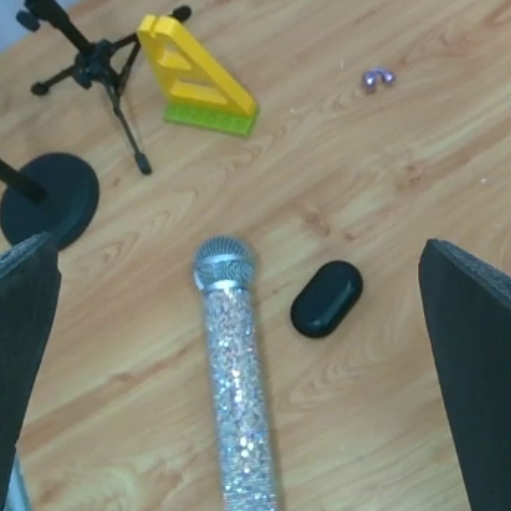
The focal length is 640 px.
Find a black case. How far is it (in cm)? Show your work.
Location: (327, 296)
Edge pixels: (299, 333), (353, 265)
Span in pixels = √((353 − 299)² + (333 − 265)²) = 87 px
Actual span ≈ 6.7 cm
Depth = focal length × actual span ÷ span in pixels = 640 × 6.7 ÷ 87 = 49.3 cm
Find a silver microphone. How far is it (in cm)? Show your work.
Location: (239, 382)
Edge pixels: (213, 383), (263, 377)
Span in pixels = √((263 − 213)² + (383 − 377)²) = 50 px
Actual span ≈ 3.7 cm
Depth = focal length × actual span ÷ span in pixels = 640 × 3.7 ÷ 50 = 47.4 cm
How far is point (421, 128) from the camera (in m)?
0.550
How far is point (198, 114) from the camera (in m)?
0.621
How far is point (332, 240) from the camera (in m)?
0.533
